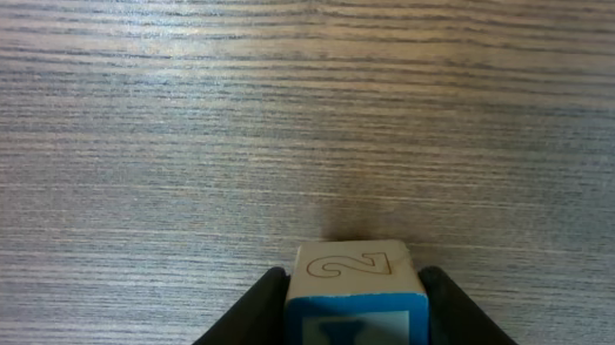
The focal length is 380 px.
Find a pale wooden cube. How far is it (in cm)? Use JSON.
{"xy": [358, 305], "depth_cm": 7.8}
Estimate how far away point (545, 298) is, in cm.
12.3
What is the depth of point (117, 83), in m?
0.114
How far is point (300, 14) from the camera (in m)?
0.109
